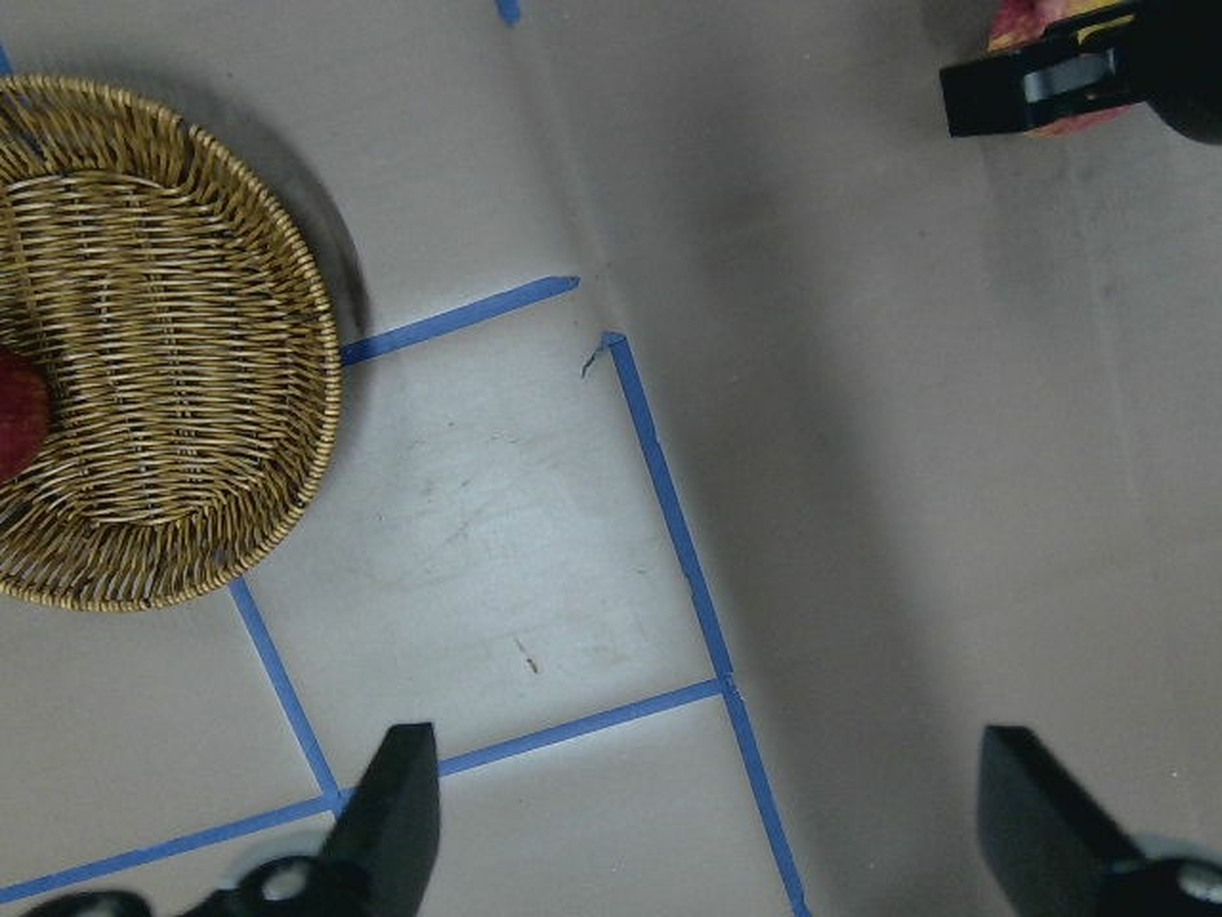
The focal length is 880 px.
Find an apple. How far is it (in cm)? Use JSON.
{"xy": [23, 390], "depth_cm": 40.6}
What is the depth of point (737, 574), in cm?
47.2
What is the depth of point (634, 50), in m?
0.413
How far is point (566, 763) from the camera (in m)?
0.496
